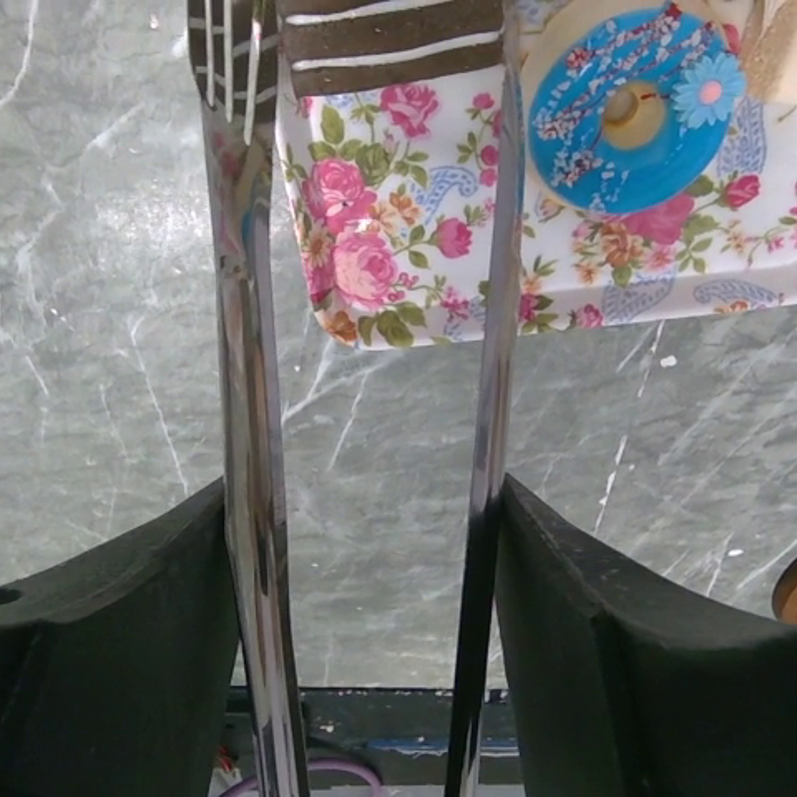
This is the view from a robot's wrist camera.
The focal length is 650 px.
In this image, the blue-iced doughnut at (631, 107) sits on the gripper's right.
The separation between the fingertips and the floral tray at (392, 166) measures 13.4 centimetres.
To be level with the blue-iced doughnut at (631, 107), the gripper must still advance 11.4 centimetres.
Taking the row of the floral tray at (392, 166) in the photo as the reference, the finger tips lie below it.
